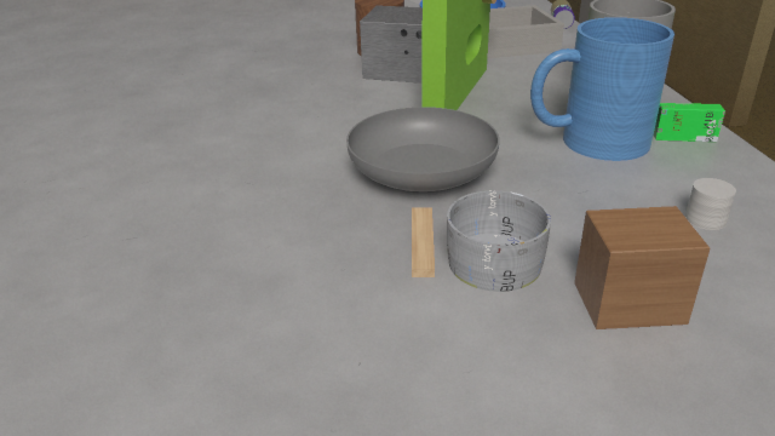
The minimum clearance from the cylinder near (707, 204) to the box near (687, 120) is 4.5 in.
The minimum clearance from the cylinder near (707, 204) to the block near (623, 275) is 3.0 in.
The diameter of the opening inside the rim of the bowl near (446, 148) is 4.7 in.
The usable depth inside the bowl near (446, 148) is 1.0 in.
